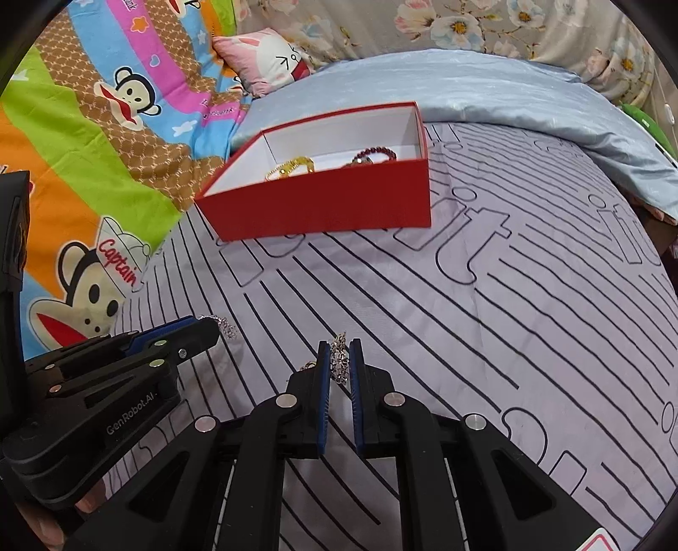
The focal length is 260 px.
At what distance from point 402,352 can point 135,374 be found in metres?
0.144

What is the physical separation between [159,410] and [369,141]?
14.47 inches

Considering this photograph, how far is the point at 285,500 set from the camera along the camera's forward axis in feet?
0.371

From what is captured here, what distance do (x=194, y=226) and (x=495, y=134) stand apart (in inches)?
18.25

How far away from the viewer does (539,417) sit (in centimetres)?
10.5

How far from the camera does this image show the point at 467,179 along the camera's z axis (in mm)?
241

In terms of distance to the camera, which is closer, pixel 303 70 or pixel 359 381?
pixel 359 381

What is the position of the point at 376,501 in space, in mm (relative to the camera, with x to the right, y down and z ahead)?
(19, 116, 105)

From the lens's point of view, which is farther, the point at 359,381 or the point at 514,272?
the point at 514,272

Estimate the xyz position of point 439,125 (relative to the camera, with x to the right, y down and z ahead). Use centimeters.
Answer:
(15.7, -25.3, 34.0)

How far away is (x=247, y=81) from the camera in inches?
27.64

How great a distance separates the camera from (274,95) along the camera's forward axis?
0.687 m

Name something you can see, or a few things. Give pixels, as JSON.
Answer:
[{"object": "pink pillow", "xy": [271, 59]}]

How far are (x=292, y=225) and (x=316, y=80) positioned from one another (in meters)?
0.778

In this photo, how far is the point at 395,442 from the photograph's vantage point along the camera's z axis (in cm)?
6.2

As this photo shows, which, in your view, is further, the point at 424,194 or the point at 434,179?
the point at 434,179

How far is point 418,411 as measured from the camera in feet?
0.220

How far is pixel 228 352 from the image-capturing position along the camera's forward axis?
191 millimetres
